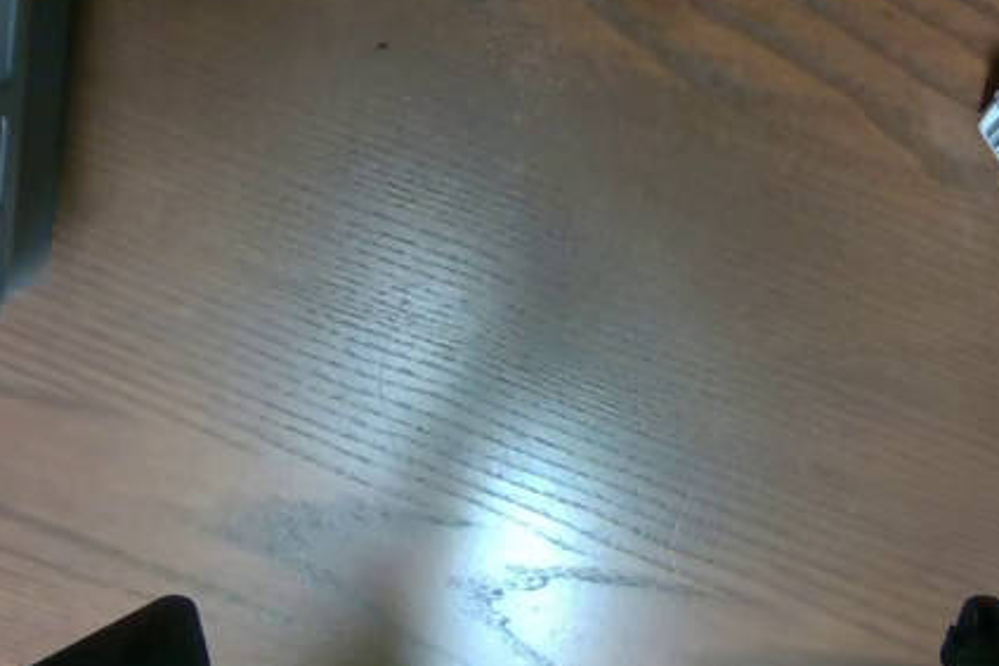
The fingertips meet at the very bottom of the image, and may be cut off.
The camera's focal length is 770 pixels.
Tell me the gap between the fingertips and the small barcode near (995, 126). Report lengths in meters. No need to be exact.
0.22 meters
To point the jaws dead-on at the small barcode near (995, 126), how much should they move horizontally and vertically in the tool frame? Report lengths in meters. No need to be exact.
right 0.13 meters, up 0.04 meters
